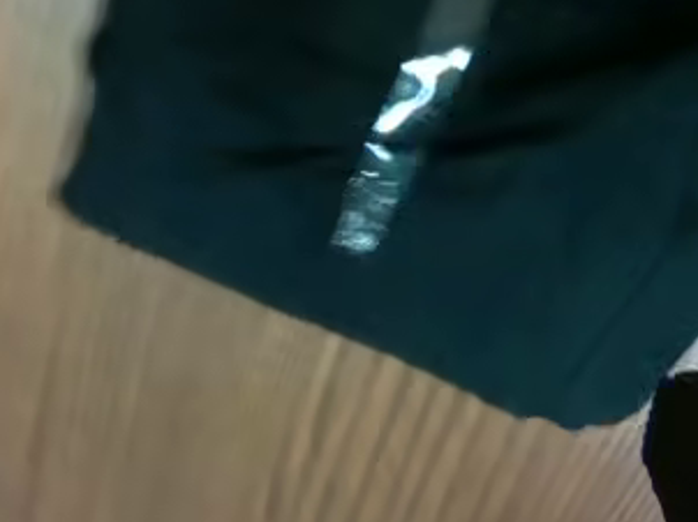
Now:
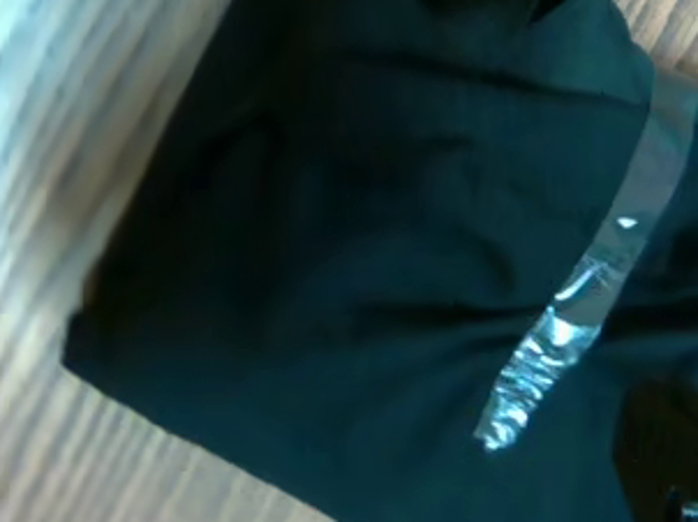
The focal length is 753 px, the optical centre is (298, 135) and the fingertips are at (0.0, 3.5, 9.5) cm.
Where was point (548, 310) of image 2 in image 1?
[367, 146]
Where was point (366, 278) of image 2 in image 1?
[217, 133]
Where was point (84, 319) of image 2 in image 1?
[62, 168]
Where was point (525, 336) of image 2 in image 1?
[356, 166]
